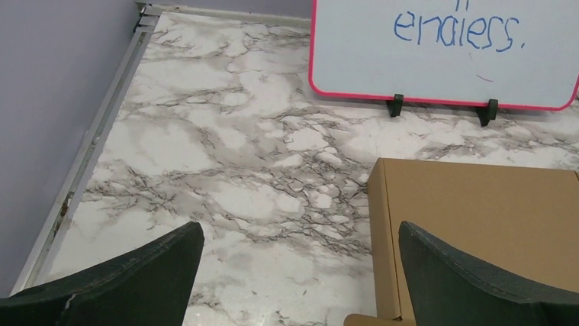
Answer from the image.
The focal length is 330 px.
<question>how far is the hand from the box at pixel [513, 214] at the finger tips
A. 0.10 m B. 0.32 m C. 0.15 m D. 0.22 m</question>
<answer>B.</answer>
